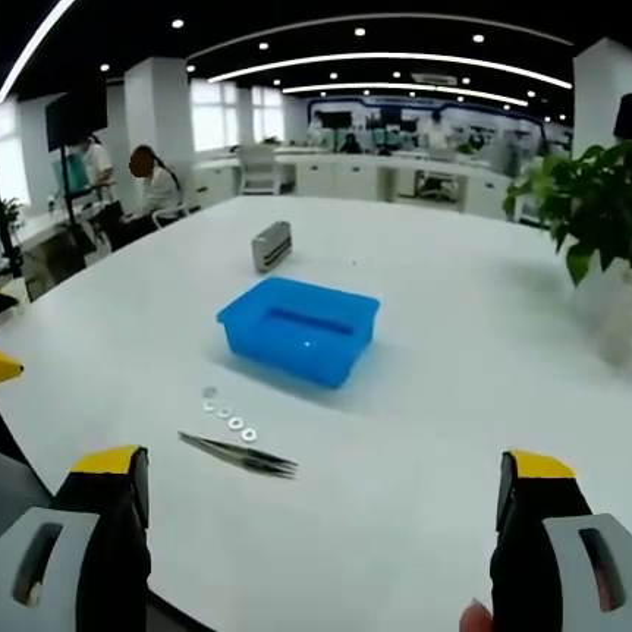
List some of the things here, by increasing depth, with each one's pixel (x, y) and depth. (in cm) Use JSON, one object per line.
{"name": "metal tweezers", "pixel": [255, 461], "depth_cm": 24.6}
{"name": "blue plastic tray", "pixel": [317, 335], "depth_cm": 40.4}
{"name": "gray chair", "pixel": [260, 170], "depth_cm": 286.0}
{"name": "black monitor", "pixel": [389, 115], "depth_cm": 482.0}
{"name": "black monitor", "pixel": [330, 119], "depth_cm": 501.6}

